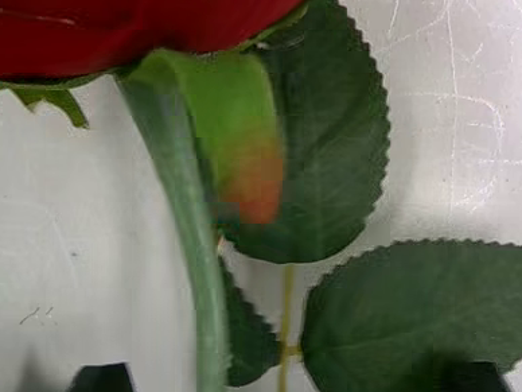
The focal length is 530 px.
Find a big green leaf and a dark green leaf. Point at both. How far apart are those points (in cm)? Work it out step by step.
Big green leaf: pixel (332, 108), depth ≈ 11.5 cm
Dark green leaf: pixel (254, 345), depth ≈ 12.2 cm
Offset in the image plane ≈ 5.7 cm
Depth offset = 12.2 − 11.5 = 0.7 cm
Straight-line distance = √(offset in the image plane² + depth offset²) = √(5.7² + 0.7²) = 5.7 cm
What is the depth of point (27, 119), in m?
0.12
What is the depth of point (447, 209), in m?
0.12
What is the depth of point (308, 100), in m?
0.12
